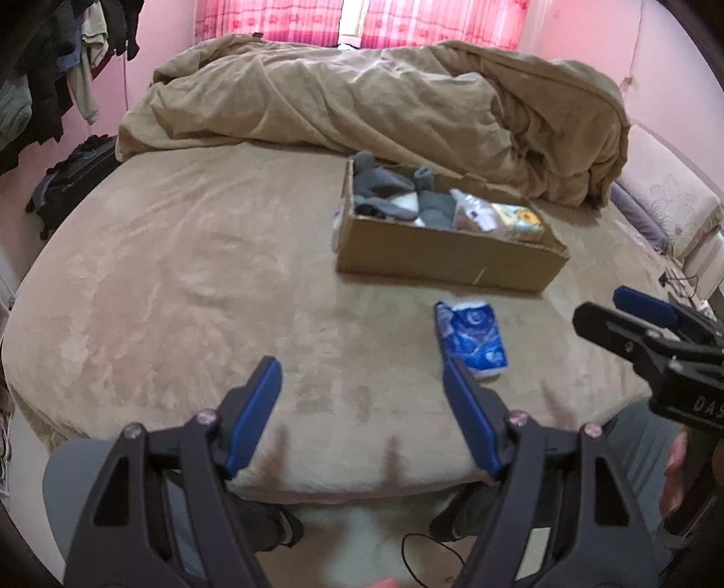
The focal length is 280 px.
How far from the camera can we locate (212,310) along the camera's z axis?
21.9 centimetres

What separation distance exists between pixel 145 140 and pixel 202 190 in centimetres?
31.9

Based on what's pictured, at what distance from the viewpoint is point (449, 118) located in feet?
1.30

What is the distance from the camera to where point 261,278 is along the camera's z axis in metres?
0.25

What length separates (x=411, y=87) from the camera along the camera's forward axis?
396 mm

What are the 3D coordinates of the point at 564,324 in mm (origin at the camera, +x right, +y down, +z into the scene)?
(255, 41, 277)

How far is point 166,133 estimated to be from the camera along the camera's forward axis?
0.42 metres

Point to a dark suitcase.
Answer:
(76, 180)

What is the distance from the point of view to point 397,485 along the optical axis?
0.18 meters

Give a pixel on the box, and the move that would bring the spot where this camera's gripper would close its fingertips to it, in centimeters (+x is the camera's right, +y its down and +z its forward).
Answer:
[446,260], offset (8.1, -6.5, 12.1)

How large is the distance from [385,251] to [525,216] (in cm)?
19.3

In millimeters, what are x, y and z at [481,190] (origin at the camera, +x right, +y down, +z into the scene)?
(159, -133, 321)

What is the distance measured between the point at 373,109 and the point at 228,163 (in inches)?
10.43

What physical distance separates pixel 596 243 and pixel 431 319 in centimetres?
55.4

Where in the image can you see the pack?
[475,339]

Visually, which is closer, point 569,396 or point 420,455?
point 420,455

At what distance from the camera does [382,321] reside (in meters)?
0.24

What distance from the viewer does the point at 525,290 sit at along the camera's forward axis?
29.4 cm

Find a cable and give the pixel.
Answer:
[402,548]

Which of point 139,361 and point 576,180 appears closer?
point 139,361

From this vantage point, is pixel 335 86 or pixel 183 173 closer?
pixel 183 173
